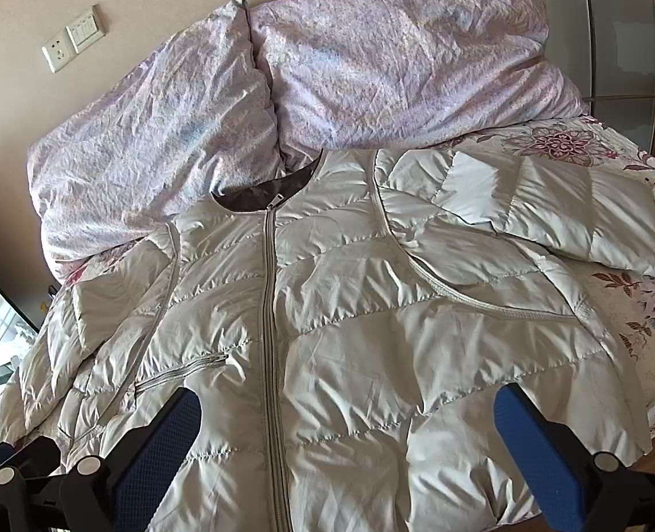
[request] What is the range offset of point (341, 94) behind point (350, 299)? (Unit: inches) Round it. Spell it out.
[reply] nine inches
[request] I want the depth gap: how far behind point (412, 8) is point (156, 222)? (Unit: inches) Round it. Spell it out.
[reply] six inches
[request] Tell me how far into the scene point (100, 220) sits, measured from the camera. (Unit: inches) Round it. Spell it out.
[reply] twenty-four inches
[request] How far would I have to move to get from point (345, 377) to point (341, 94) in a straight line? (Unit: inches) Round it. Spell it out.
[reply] eighteen inches
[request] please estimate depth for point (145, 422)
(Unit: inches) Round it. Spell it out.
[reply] eleven inches
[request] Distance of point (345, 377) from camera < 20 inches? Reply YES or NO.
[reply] YES
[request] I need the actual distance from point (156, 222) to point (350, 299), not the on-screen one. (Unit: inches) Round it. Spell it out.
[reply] nineteen inches
